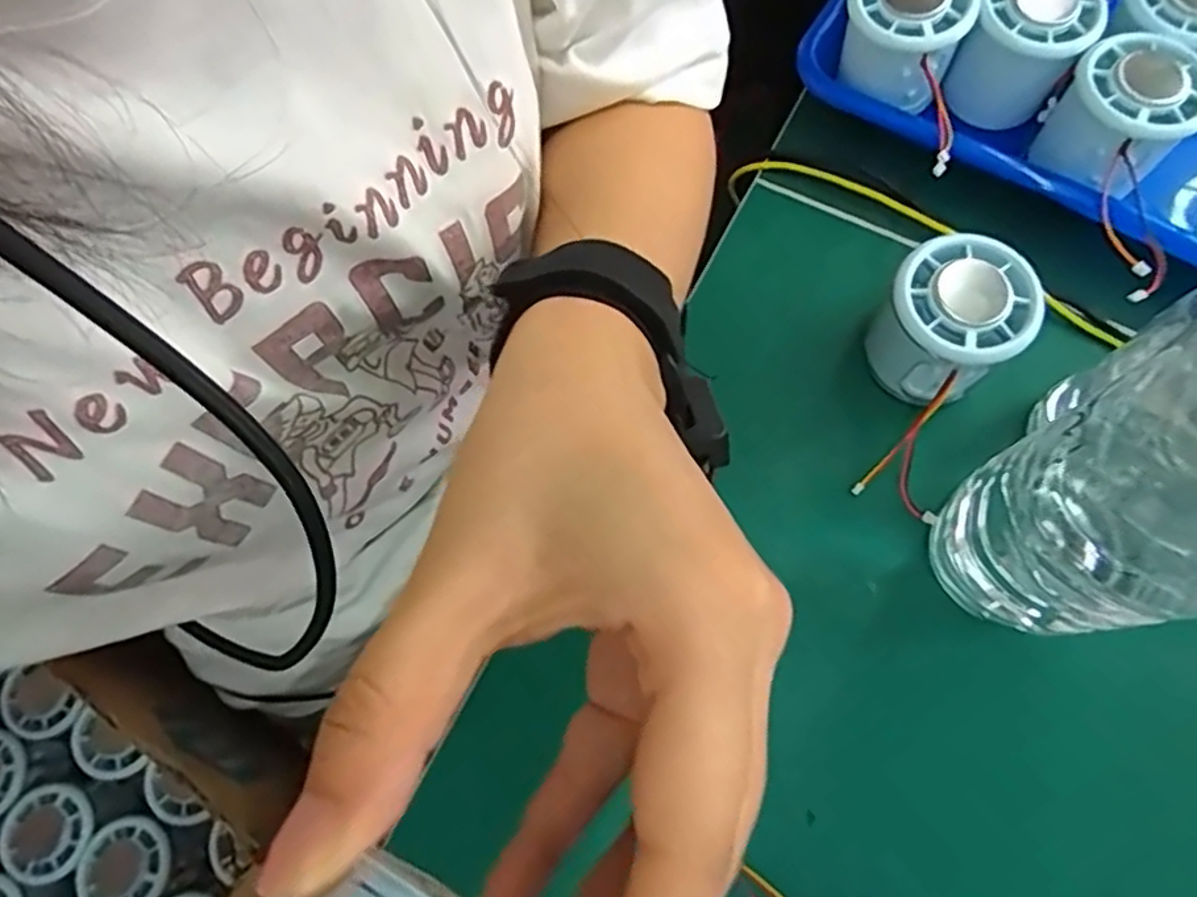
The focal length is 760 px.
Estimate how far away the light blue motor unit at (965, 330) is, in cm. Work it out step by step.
Endpoints: (871, 320), (1044, 320)
True size ≈ 7.4 cm
Size in the image = 1044 - 871 = 173 px
Depth = focal length · true size / size in the image = 760 · 7.4 / 173 = 32.5 cm
